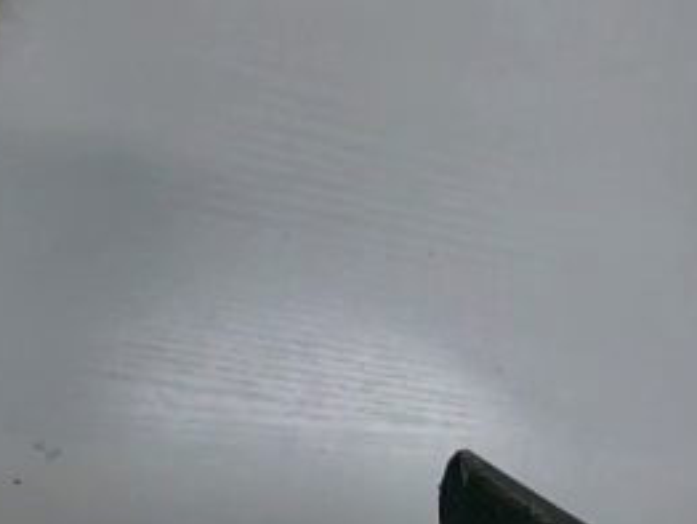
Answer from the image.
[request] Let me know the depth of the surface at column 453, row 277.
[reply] The camera is 36 cm from the surface at column 453, row 277.
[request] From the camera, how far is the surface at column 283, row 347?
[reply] Maybe 34 cm.
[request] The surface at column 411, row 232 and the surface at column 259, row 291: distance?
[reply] It comes to 5 cm.
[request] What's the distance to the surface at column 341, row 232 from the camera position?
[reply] About 33 cm from the camera.
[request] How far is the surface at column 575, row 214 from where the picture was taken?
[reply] Depth: 37 cm.
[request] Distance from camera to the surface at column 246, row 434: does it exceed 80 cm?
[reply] No.
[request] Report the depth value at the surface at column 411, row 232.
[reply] Roughly 35 cm from the viewpoint.
